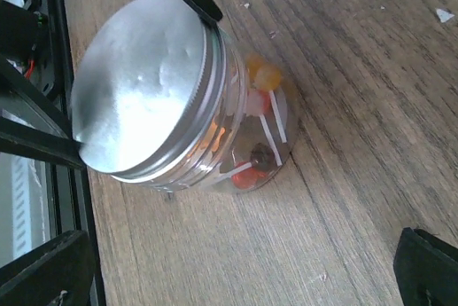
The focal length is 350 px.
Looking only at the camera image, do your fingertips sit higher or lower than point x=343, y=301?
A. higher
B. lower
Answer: A
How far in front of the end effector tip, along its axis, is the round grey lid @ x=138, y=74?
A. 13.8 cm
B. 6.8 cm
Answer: B
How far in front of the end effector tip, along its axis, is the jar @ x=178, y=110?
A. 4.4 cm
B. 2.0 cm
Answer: A
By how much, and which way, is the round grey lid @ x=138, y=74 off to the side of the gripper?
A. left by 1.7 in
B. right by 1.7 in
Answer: A
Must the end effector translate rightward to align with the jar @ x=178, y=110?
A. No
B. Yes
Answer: A
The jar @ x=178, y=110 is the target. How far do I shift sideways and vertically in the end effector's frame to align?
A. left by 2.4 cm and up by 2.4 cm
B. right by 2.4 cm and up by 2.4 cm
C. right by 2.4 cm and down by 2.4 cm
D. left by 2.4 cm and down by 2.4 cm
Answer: A
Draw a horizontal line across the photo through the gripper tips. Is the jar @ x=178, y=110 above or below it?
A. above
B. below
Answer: A
